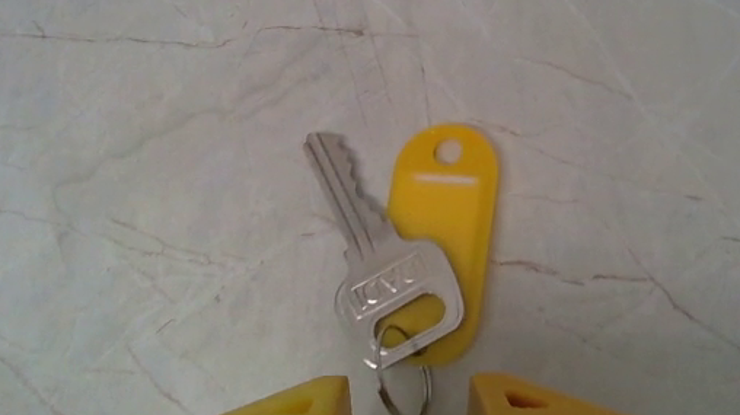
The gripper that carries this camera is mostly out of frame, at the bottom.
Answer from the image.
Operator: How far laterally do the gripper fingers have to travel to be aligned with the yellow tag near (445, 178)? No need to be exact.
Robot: right: 8 mm
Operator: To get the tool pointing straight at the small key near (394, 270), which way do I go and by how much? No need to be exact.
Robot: left: 2 mm; up: 7 mm
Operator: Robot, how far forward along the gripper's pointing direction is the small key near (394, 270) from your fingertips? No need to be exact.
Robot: 29 mm
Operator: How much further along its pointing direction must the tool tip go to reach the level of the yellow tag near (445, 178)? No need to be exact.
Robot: 39 mm
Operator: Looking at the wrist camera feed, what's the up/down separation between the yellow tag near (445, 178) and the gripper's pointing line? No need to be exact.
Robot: up: 23 mm
